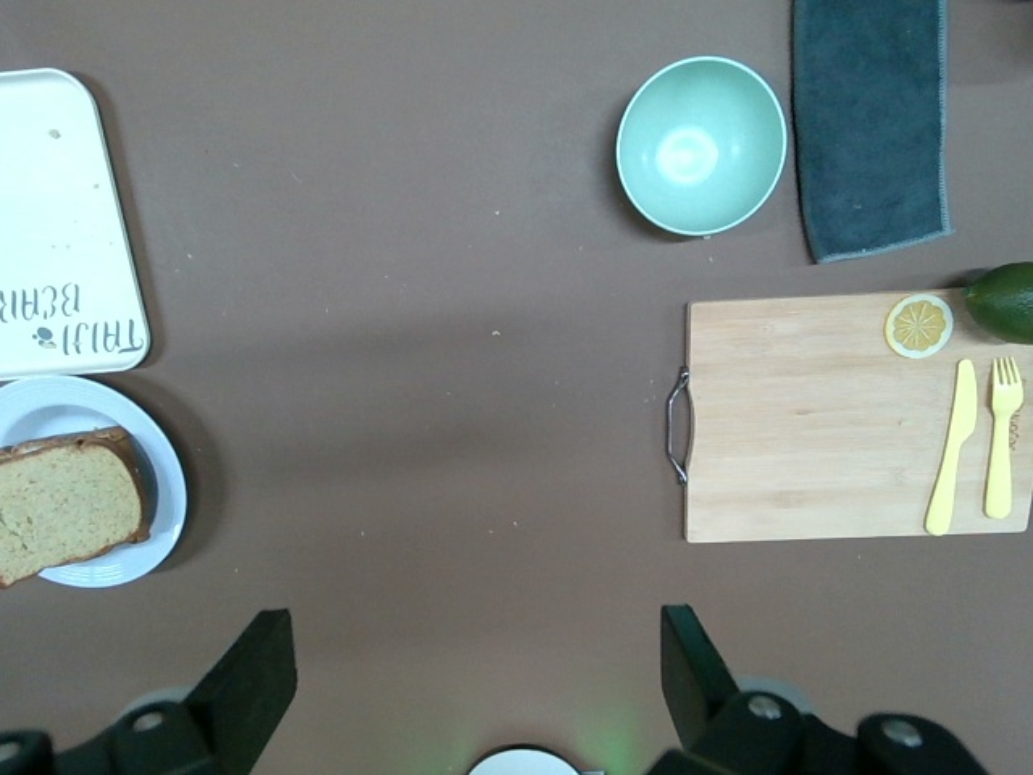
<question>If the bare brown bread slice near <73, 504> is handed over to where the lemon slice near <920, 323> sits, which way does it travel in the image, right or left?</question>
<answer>Right</answer>
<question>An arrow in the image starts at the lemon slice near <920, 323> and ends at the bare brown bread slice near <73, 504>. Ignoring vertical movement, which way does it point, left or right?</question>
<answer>Left</answer>
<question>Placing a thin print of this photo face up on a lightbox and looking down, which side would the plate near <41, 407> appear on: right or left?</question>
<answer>Left</answer>
